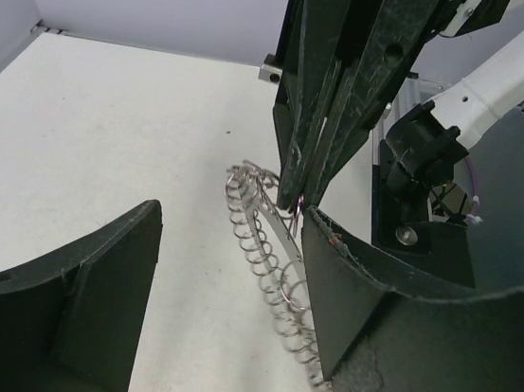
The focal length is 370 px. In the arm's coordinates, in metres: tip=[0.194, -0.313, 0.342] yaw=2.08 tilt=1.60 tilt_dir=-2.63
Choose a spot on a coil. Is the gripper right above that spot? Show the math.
Coil: at (264, 264)
Where the gripper would land: (229, 382)
Gap right in the image ≈ 0.041 m
Gap up in the image ≈ 0.136 m
Image right, in the arm's axes = (cos(yaw), sin(yaw)) = (cos(2.08), sin(2.08)) = (-0.487, 0.873)
Image up, in the arm's axes = (-sin(yaw), cos(yaw)) = (-0.873, -0.487)
Move = gap right * image right + gap up * image up = 0.041 * (-0.487, 0.873) + 0.136 * (-0.873, -0.487) = (-0.139, -0.030) m
New position = tip + move = (0.194, -0.313) + (-0.139, -0.030) = (0.055, -0.343) m
Length of the move = sqrt((-0.139)^2 + (-0.030)^2) = 0.142 m
Lined up (within 0.02 m)? 0.142 >= 0.02, so no
